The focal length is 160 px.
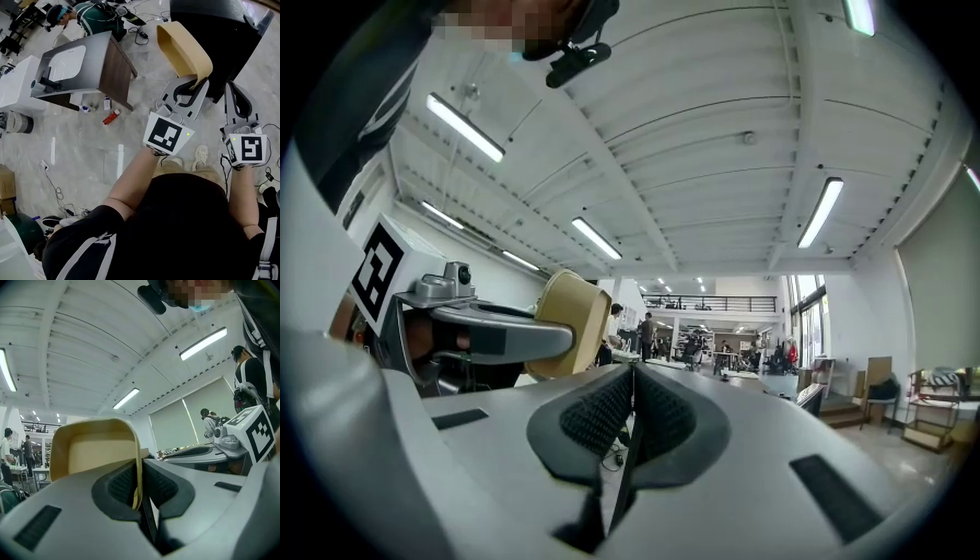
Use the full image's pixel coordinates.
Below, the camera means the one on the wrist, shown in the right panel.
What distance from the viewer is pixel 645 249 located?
352.4 centimetres

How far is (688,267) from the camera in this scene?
370.7cm

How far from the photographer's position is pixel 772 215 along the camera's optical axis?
73.70 inches

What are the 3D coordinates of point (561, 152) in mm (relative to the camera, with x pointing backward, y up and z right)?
(-1636, 1571, -873)

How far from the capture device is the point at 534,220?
2.903 metres

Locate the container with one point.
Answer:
(567, 312)

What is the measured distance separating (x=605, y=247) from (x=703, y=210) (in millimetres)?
1768

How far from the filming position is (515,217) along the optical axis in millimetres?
3042

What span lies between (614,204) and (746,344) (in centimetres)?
559.0

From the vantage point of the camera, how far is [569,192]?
88.80 inches

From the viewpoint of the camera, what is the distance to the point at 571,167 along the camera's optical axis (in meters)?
1.850

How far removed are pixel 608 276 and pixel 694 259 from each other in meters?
2.275

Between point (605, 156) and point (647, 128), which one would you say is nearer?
point (647, 128)

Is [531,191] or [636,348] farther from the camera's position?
[636,348]

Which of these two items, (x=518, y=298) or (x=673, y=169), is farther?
(x=518, y=298)

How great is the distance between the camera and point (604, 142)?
148.7 centimetres

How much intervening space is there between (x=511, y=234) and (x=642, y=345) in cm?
460.7

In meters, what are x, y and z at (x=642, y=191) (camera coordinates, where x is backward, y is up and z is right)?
(-2.076, 1.218, 0.127)
